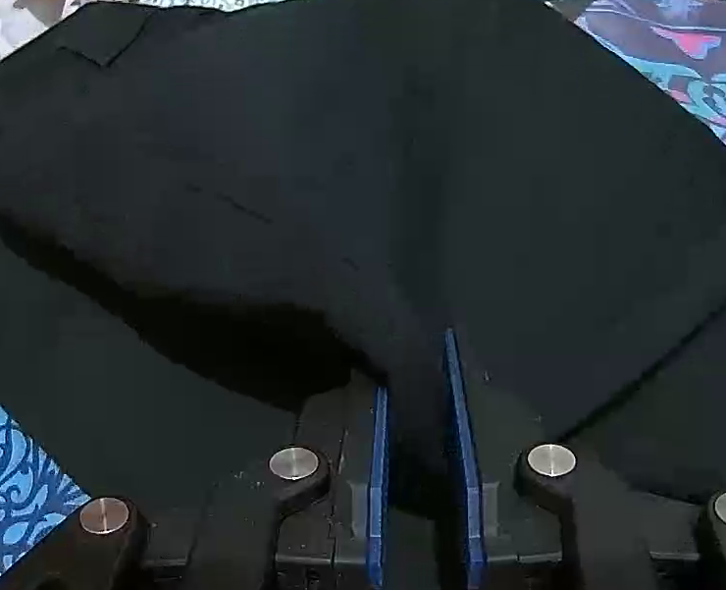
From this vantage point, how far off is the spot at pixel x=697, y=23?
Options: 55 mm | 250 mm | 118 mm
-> 250 mm
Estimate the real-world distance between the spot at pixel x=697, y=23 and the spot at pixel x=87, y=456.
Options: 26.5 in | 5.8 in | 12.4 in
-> 12.4 in
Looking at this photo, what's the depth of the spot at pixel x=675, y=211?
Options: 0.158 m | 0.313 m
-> 0.158 m
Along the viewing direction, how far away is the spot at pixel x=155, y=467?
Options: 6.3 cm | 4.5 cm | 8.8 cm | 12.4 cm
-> 12.4 cm
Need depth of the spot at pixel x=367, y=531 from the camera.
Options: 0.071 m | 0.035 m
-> 0.071 m
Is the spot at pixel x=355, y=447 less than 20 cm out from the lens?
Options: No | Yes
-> Yes
